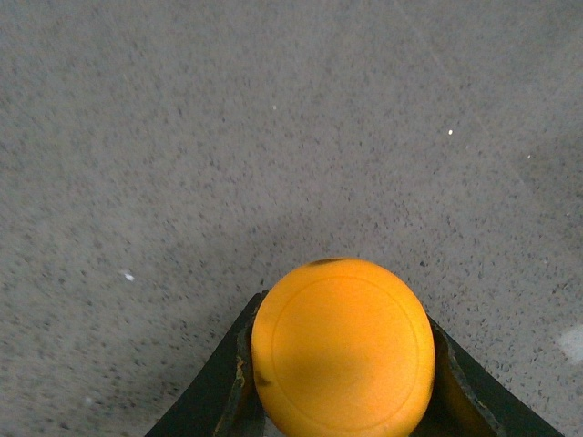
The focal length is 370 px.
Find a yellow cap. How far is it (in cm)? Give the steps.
Pixel: (342, 350)
Edges: (251, 347), (433, 347)
Apparent size = 433 − 251 = 182 px
Real size ≈ 3.7 cm
Distance = focal length × real size ÷ apparent size = 370 × 3.7 ÷ 182 = 7.5 cm
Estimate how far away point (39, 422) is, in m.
0.157
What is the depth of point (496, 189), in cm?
26.0
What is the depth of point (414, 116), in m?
0.282
